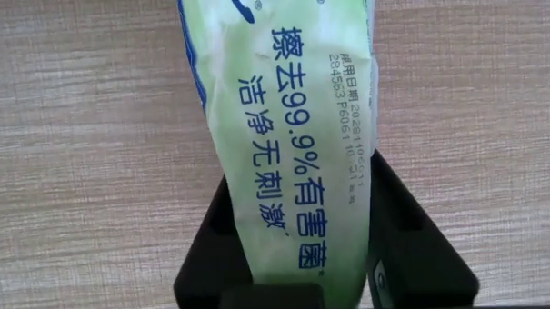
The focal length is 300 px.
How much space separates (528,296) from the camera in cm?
17.7

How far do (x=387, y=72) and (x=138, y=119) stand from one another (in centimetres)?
13.8

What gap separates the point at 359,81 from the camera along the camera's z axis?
0.066 metres

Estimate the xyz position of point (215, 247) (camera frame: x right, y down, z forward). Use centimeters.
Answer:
(-1.5, 2.3, 7.4)

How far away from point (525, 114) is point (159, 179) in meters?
0.210

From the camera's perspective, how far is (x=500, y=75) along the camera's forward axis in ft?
0.547

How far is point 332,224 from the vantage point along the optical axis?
72 millimetres

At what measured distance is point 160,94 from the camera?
0.160m

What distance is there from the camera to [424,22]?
16.2 centimetres

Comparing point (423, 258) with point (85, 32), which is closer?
point (423, 258)

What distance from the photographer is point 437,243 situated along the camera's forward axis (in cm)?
6.9

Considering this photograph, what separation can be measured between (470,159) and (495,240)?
0.051 meters

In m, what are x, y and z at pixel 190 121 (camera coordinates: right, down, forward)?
(-0.046, -0.018, 0.162)

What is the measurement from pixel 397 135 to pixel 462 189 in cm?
5.0

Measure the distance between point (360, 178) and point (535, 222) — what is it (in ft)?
0.567

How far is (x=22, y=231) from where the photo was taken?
163mm

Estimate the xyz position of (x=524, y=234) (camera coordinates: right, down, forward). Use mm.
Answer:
(148, 48, 174)

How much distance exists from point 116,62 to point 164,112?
0.036 m

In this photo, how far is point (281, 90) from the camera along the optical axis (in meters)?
0.065

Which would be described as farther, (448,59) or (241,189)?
(448,59)

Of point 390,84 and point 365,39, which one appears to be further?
point 390,84
